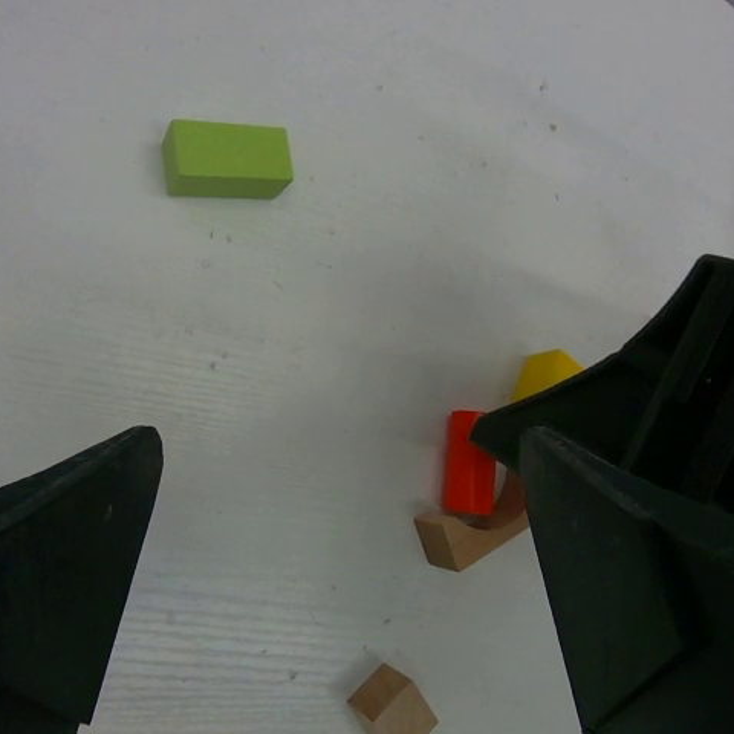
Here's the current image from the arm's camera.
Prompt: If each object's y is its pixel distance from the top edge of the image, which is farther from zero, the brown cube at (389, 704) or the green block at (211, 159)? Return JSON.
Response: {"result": "the brown cube"}

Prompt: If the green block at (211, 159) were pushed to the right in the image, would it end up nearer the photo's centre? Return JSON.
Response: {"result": "yes"}

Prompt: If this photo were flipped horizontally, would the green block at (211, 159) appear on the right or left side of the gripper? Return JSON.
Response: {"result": "right"}

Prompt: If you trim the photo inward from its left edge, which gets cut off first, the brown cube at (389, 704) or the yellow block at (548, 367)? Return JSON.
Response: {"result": "the brown cube"}

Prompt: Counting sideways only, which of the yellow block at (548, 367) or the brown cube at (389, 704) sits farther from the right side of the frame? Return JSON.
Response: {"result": "the brown cube"}

